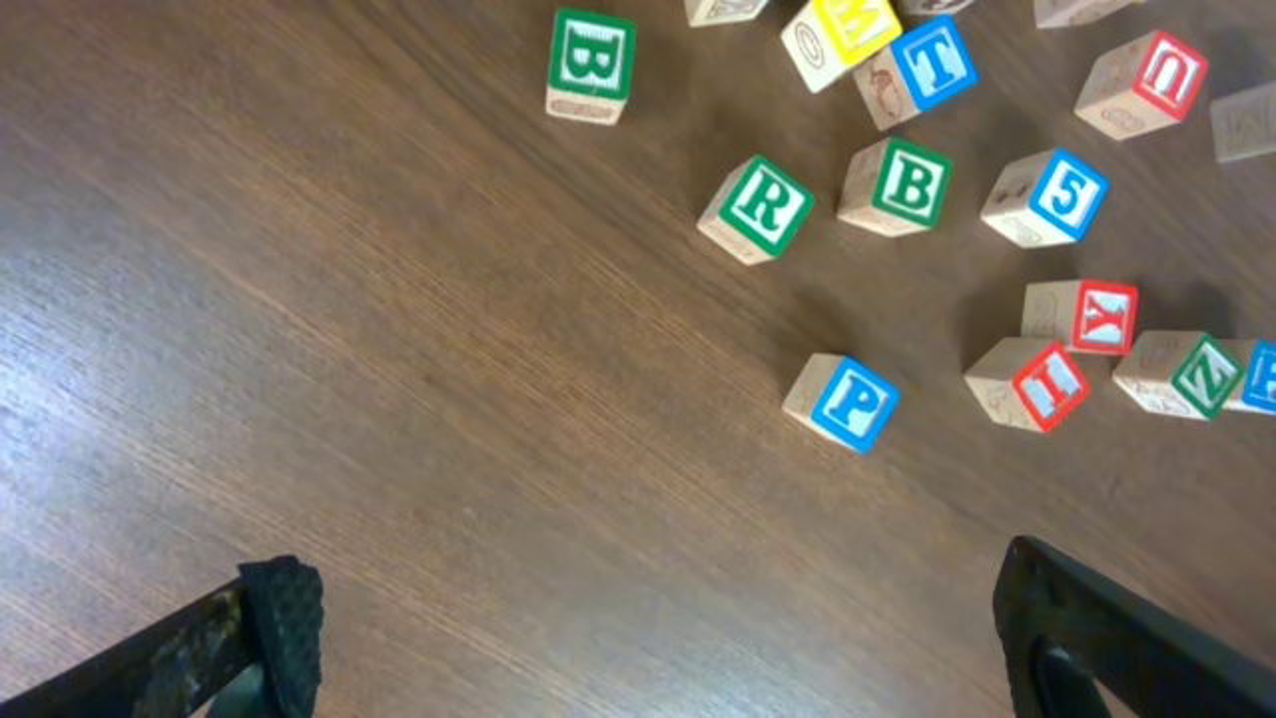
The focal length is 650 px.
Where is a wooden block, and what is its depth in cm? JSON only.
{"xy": [1145, 80], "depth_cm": 27.7}
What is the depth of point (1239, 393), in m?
0.295
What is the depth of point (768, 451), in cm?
29.2
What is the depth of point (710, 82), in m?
0.278
